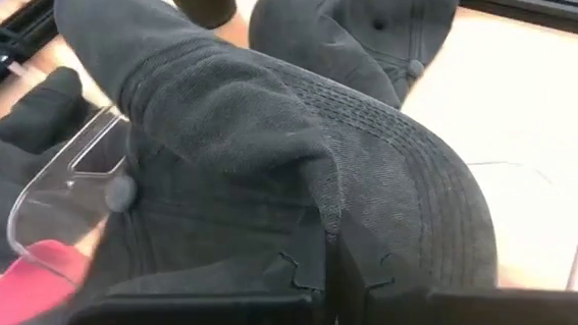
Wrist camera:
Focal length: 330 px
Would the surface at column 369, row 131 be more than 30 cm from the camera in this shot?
No.
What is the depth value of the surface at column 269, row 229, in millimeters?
Around 128 mm.
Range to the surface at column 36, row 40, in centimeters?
Around 45.8 cm.
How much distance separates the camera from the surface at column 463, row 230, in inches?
Around 4.8 in.
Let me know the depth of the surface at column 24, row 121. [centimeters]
Around 30.8 cm.
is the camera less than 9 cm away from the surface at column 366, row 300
Yes.
